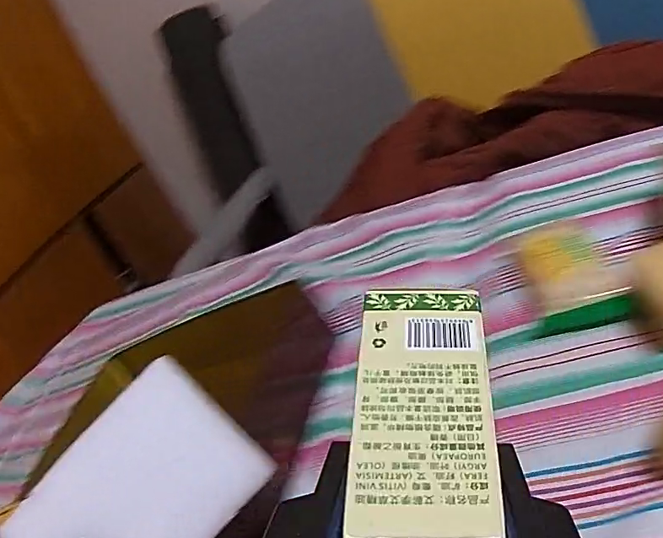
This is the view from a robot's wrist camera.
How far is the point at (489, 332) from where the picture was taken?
About 30.3 centimeters
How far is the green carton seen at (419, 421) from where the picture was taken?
About 10.3 centimeters
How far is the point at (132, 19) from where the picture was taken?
About 132.2 centimeters
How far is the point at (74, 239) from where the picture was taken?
About 121.6 centimeters
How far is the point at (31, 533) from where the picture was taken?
About 15.0 centimeters
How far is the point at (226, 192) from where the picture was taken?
About 132.0 centimeters
